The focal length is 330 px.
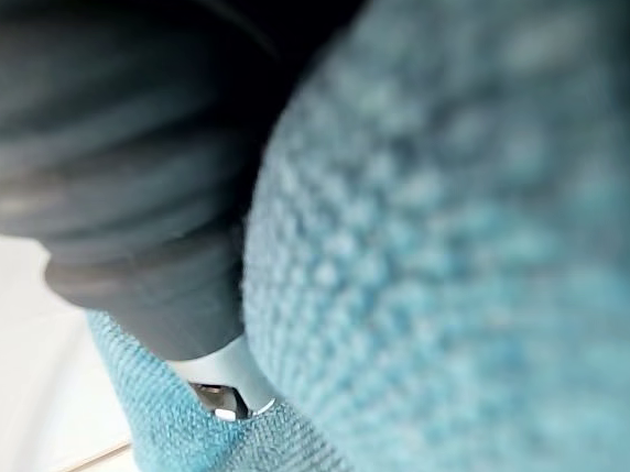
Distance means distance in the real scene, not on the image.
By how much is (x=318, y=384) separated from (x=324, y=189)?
0.04 meters

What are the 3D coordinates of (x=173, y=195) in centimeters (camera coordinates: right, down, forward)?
(-2.8, -0.8, 6.5)

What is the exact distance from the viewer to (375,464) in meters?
0.06

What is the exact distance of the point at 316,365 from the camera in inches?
2.70

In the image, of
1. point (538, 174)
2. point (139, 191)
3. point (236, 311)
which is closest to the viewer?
point (538, 174)

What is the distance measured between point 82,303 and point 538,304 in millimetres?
91

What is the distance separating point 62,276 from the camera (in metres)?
0.07

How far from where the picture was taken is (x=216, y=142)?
6.1 cm

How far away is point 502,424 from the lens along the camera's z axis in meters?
0.04

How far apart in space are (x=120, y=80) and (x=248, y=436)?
104 mm

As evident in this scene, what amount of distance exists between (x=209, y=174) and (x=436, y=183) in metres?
0.04

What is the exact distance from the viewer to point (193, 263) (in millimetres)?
75

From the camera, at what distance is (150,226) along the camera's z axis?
67 millimetres

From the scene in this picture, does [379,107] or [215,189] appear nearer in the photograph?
[379,107]

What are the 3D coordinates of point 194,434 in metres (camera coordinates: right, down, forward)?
(-0.041, 0.068, 0.110)

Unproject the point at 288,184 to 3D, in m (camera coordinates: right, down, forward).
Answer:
(-0.005, -0.009, 0.058)

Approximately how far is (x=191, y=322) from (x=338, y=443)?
0.05 metres

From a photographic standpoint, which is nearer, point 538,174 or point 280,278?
point 538,174

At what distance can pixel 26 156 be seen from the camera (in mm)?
50

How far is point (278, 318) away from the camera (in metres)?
0.07

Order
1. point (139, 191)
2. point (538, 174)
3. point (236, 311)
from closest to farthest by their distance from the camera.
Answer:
point (538, 174) < point (139, 191) < point (236, 311)

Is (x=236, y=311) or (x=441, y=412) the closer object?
(x=441, y=412)

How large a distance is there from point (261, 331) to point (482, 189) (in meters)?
0.06
